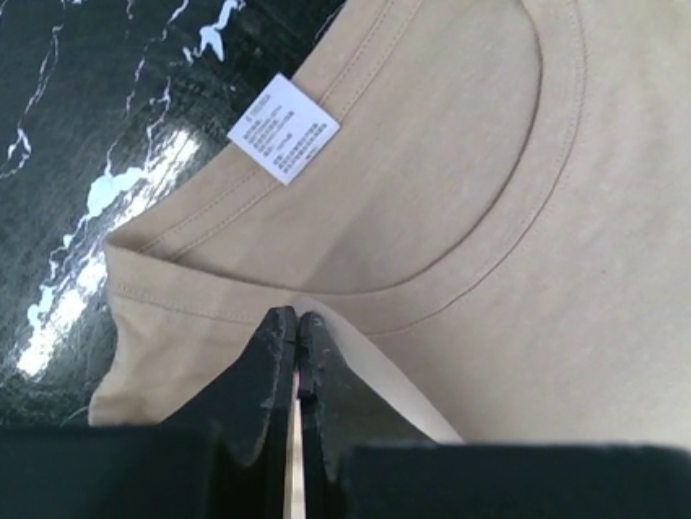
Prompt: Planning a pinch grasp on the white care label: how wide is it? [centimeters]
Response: Roughly 3.0 cm.

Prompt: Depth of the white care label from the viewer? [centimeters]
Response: Maybe 23.7 cm.

